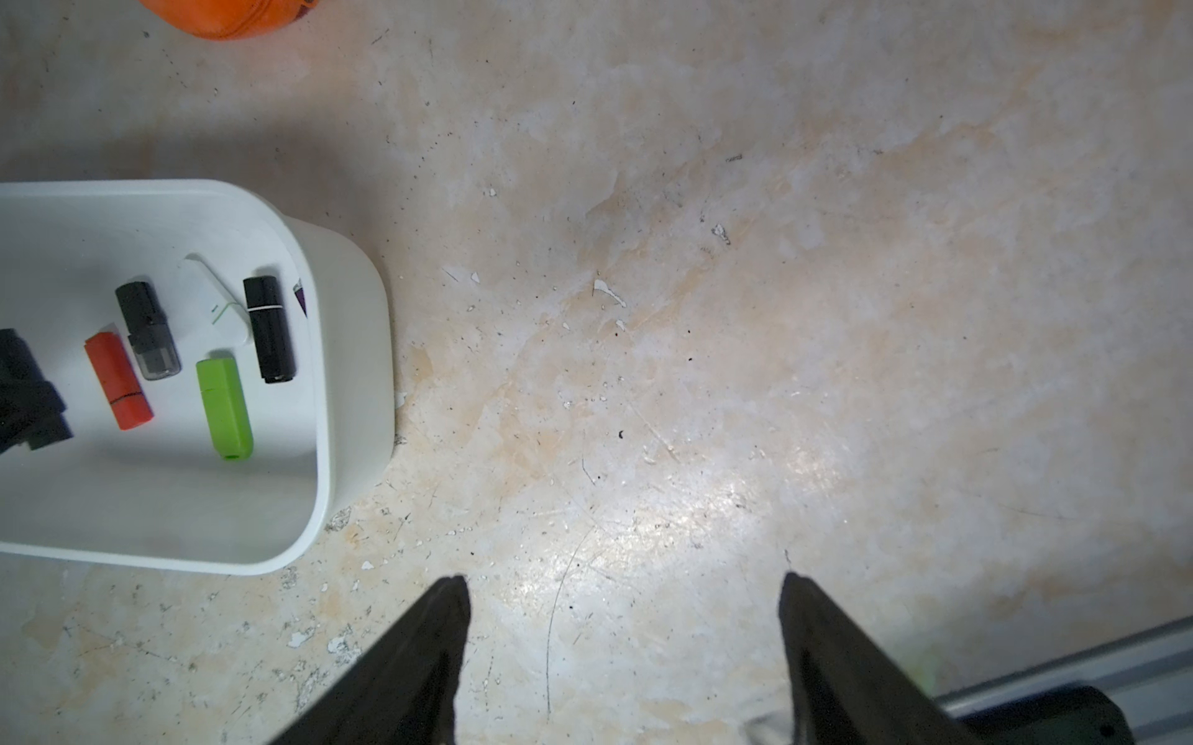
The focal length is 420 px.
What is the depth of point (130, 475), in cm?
25.5
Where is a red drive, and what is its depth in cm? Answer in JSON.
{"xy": [118, 368], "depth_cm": 25.7}
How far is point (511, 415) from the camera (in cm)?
23.7
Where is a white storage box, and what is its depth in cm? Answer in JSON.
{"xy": [134, 498], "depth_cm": 23.6}
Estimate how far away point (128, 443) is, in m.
0.270
